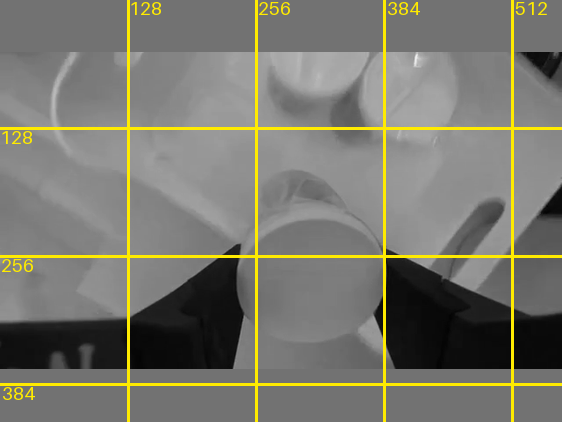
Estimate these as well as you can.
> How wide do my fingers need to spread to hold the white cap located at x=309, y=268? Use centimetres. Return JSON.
{"result_cm": 4.4}
